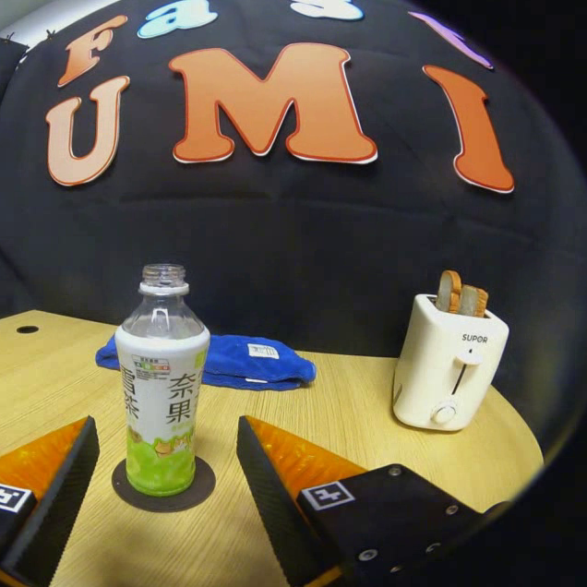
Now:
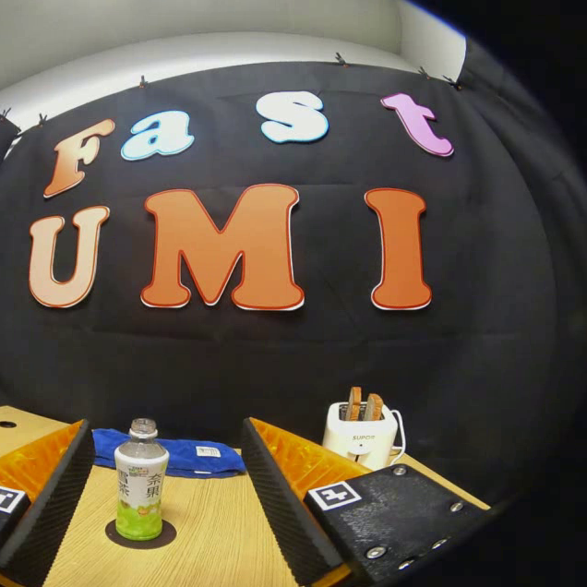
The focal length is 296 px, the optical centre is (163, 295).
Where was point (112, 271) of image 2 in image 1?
[137, 135]
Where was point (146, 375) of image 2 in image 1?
[190, 232]
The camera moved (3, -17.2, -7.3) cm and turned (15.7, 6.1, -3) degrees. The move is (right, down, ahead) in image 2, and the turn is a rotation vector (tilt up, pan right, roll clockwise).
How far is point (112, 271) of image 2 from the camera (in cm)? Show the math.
Match in image 1: (137, 135)
Lens distortion: too large to triangulate
Depth by eye ≈ 66.5 cm
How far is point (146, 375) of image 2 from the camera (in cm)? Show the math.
Match in image 1: (190, 232)
Lens distortion: too large to triangulate
Depth by eye ≈ 60.1 cm
